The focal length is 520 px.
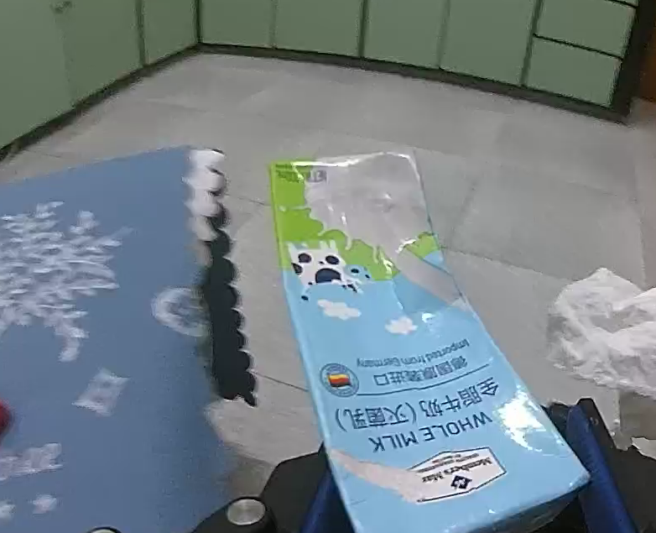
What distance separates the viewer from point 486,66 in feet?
6.285

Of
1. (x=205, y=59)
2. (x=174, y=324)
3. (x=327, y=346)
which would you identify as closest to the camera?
(x=327, y=346)

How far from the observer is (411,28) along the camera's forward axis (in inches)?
77.30

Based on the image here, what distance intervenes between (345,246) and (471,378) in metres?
0.050

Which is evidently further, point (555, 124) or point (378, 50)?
point (378, 50)

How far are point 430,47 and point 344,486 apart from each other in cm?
214.7

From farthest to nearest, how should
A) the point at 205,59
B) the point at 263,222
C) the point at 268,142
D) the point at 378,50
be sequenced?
1. the point at 205,59
2. the point at 378,50
3. the point at 268,142
4. the point at 263,222

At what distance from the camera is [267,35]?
2.272 m

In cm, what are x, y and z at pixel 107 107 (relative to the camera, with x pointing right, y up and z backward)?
(-95.5, 64.5, -194.7)

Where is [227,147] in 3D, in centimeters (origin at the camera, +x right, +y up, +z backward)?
(-32.9, 36.9, -158.3)

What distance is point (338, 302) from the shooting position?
0.411 feet

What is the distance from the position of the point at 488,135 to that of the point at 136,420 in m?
1.617

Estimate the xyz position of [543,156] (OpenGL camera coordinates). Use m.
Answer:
(0.680, 0.363, -1.527)

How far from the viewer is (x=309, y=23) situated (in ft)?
7.045

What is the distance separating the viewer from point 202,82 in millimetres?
2089

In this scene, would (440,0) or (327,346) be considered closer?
(327,346)

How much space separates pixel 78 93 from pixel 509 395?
2.181m

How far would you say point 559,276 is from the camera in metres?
1.056

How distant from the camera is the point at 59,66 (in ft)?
5.609

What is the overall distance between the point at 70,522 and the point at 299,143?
1.480m

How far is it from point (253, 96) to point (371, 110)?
0.479 m

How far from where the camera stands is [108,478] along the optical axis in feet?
0.667

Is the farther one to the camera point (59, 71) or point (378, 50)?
point (378, 50)
